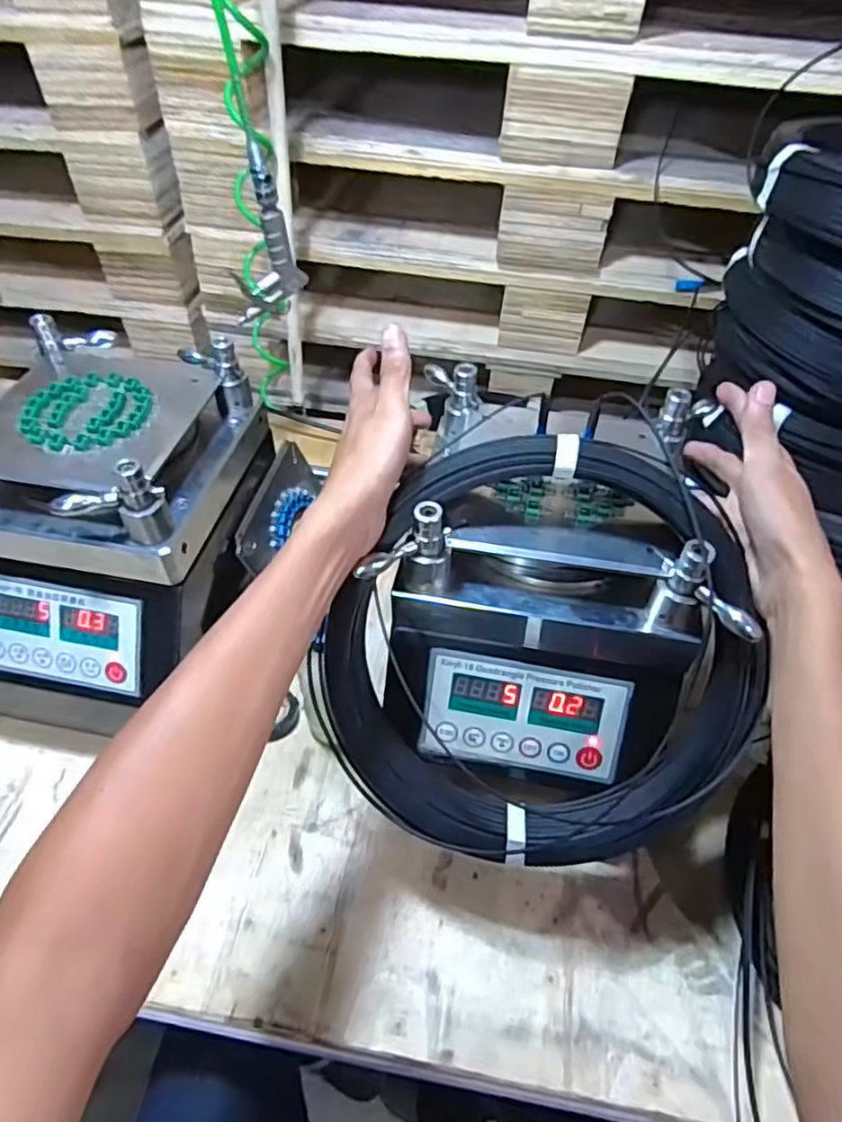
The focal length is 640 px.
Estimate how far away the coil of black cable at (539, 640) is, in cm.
45.8
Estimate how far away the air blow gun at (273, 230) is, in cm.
71.1
